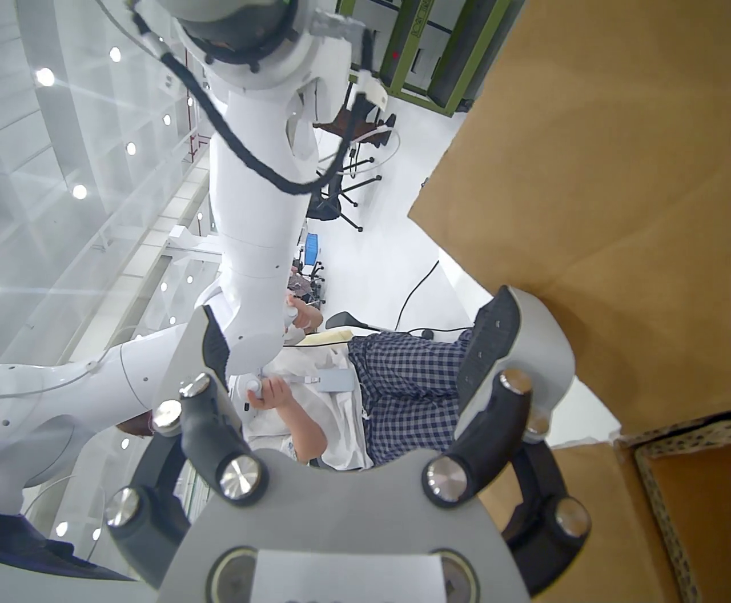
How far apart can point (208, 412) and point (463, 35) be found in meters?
1.81

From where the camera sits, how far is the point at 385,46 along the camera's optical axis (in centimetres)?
133.0

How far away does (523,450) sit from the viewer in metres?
0.07

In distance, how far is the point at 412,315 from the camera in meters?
1.90

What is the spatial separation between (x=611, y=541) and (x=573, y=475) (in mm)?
26

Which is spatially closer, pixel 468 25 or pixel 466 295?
pixel 466 295

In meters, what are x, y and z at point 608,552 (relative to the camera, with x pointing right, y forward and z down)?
(0.099, 0.090, 0.100)

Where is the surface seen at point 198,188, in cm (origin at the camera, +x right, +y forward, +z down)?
(-327.3, 563.4, -219.8)

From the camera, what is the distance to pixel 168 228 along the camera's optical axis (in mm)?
5190

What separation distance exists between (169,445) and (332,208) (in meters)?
2.88

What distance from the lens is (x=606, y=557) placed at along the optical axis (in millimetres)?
90

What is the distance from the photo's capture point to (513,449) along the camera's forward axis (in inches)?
2.49

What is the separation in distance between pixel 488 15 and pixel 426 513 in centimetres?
170.6

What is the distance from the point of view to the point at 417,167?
2.04 metres

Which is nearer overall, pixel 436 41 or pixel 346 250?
pixel 436 41

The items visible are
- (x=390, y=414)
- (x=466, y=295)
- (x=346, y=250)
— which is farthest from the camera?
(x=346, y=250)

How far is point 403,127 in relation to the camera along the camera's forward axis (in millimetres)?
2327

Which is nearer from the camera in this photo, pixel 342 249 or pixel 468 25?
pixel 468 25

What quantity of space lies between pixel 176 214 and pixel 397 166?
16.185 feet

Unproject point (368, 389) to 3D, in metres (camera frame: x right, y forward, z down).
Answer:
(0.040, 0.811, 0.289)

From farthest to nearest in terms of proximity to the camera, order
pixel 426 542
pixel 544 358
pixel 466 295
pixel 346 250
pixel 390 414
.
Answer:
pixel 346 250 > pixel 390 414 > pixel 466 295 > pixel 544 358 > pixel 426 542

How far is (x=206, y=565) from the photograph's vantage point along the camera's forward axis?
0.151 ft

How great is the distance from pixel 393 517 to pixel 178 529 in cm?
5.1
